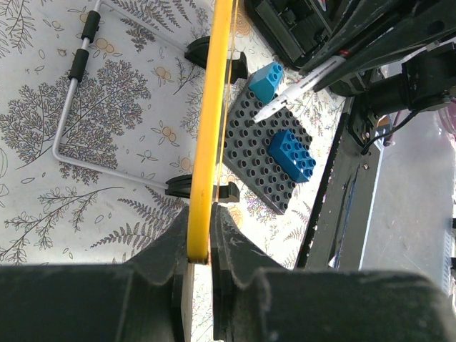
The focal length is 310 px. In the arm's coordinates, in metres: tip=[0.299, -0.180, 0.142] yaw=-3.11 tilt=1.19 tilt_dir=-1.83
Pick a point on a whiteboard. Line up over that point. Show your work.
Whiteboard: at (215, 107)
Spot straight below the gripper: (113, 226)
Offset right in the picture ≈ -0.029 m (measured parallel to the ground, though from here the point appears right of the landing spot)
Offset up in the picture ≈ 0.029 m
Picture right, in the arm's axes = (cos(yaw), sin(yaw)) = (cos(-3.11), sin(-3.11)) = (-1.000, -0.032)
Picture up, in the arm's axes = (-sin(yaw), cos(yaw)) = (0.032, -1.000)
Move = offset right × picture right + offset up × picture up = -0.029 × (-1.000, -0.032) + 0.029 × (0.032, -1.000) = (0.030, -0.028) m
Goal = tip + move = (0.299, -0.180) + (0.030, -0.028) = (0.329, -0.208) m
Length of the move = √(0.030² + (-0.028)²) = 0.041 m
Already lined up (within 0.02 m)? 0.041 ≥ 0.02, so no
